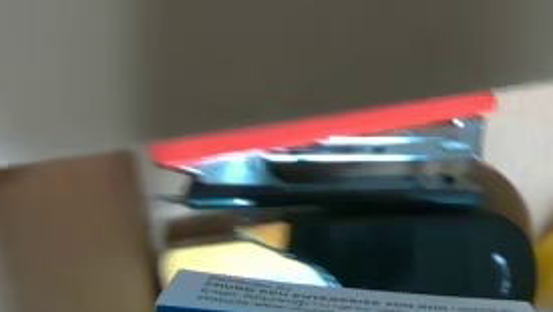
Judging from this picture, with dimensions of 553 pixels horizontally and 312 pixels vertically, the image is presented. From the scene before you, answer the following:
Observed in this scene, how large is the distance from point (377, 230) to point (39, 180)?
9.4 centimetres

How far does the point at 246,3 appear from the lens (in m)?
0.11

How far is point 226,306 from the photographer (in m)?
0.09

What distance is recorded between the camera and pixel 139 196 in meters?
0.22

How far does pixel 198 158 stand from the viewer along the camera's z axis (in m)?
0.20

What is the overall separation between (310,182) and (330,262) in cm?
2.5

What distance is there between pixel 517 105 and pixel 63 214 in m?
0.14

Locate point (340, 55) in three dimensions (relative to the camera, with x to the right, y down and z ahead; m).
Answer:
(0.011, -0.017, 0.110)

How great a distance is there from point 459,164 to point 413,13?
0.10m

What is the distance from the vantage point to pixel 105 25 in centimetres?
11.1

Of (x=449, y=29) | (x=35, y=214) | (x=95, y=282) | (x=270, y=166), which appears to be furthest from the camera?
(x=270, y=166)

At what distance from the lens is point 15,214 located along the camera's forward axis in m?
0.14

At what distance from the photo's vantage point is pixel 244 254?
0.672 feet

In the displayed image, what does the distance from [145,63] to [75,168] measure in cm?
7.2

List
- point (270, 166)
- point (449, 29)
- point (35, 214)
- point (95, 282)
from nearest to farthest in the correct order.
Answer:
point (449, 29) → point (35, 214) → point (95, 282) → point (270, 166)

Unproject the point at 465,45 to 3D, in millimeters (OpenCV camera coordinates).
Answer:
(32, -19, 109)

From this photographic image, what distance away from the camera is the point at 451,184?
199 millimetres

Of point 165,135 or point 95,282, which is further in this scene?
point 95,282

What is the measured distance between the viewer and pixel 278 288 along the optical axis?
0.300 ft

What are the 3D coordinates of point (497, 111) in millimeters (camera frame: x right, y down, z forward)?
(71, -14, 204)

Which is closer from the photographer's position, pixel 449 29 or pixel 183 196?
pixel 449 29

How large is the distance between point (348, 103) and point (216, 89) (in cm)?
2.3

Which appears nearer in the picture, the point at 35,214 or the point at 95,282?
the point at 35,214
